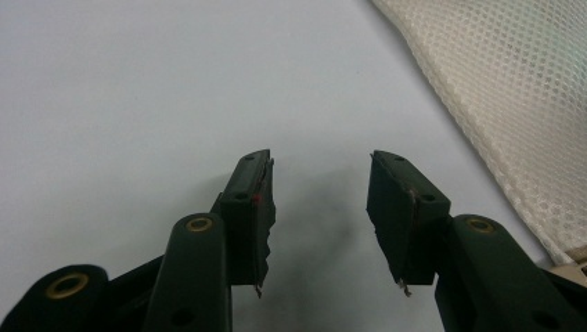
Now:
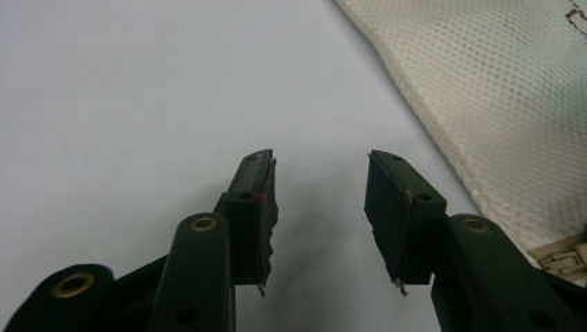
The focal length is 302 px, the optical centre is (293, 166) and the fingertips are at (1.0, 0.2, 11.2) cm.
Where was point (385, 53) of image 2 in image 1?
[412, 39]
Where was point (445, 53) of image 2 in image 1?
[476, 39]
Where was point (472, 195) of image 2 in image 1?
[505, 191]
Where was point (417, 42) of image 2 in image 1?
[447, 27]
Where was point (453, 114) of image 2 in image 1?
[484, 104]
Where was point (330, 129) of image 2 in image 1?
[350, 119]
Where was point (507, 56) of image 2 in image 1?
[543, 42]
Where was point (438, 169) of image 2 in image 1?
[466, 162]
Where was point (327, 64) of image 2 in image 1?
[349, 50]
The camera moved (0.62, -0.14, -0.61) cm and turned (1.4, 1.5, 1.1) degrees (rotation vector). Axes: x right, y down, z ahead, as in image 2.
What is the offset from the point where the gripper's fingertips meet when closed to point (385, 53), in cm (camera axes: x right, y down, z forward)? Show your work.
In image 1: (412, 39)
Lens distortion: small
Corrected for the turn = (412, 39) rotated by (-1.4, -1.5, -1.1) degrees = (400, 47)
Parallax in x = 400 - 385 = 15 px
Pixels from centre = 400 - 293 = 107 px
Depth = (focal length * move right - pixels from centre * move ahead) / parallax = (302 * 0.62 - 107 * (-0.61)) / 15 = (187.24 - (-65.27)) / 15 = 252.51 / 15 = 16.8 cm
Right of the camera = (x - centre x) * depth / focal length = (385 - 293) * 16.8 / 302 = 5.1 cm
Down from the camera = (y - centre y) * depth / focal length = (53 - 166) * 16.8 / 302 = -6.3 cm
From the fingertips = (right, down, depth) - fingertips = (5.1, -6.3, 16.8) - (1.0, 0.2, 11.2) = (4.1, -6.5, 5.6) cm
Between the fingers? no
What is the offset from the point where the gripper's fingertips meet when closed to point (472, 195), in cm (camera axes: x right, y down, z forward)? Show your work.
In image 1: (505, 191)
Lens distortion: small
Corrected for the turn = (505, 191) rotated by (-1.4, -1.5, -1.1) degrees = (494, 194)
Parallax in x = 494 - 472 = 22 px
Pixels from centre = 494 - 293 = 201 px
Depth = (focal length * move right - pixels from centre * move ahead) / parallax = (302 * 0.62 - 201 * (-0.61)) / 22 = (187.24 - (-122.61)) / 22 = 309.85 / 22 = 14.1 cm
Right of the camera = (x - centre x) * depth / focal length = (472 - 293) * 14.1 / 302 = 8.4 cm
Down from the camera = (y - centre y) * depth / focal length = (195 - 166) * 14.1 / 302 = 1.4 cm
From the fingertips = (right, down, depth) - fingertips = (8.4, 1.4, 14.1) - (1.0, 0.2, 11.2) = (7.4, 1.2, 2.9) cm
Between the fingers? no
